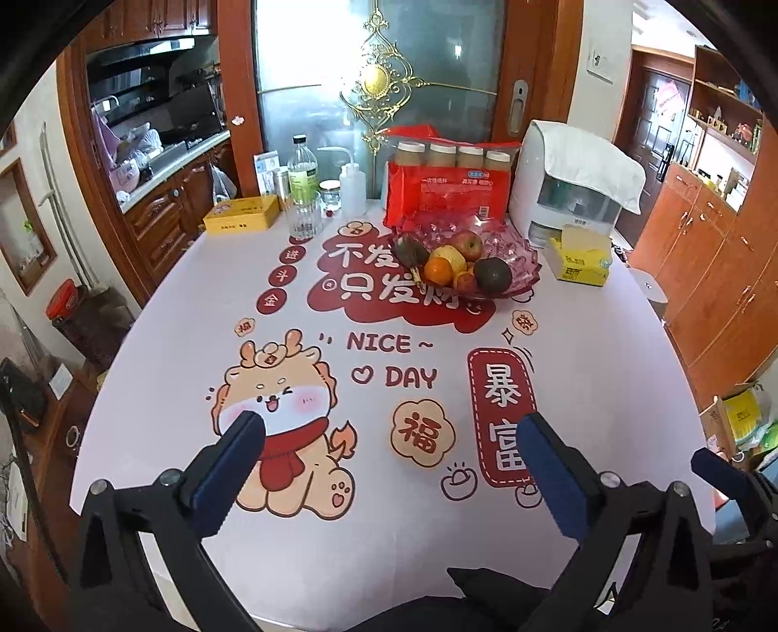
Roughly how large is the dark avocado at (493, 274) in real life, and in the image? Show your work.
True span ≈ 5.9 cm
Edges: (487, 257), (500, 295)
Apparent span = sqrt((500 - 487)^2 + (295 - 257)^2) = 40 px
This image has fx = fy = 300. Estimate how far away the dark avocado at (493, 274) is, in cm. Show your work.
Distance from the camera = focal length * true span / apparent span = 300 * 5.9 / 40 = 44.2 cm
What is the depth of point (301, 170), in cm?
60.8
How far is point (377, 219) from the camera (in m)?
0.672
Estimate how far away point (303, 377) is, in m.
0.398
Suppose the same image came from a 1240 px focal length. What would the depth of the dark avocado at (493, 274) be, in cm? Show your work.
Distance from the camera = focal length * true span / apparent span = 1240 * 5.9 / 40 = 182.9 cm
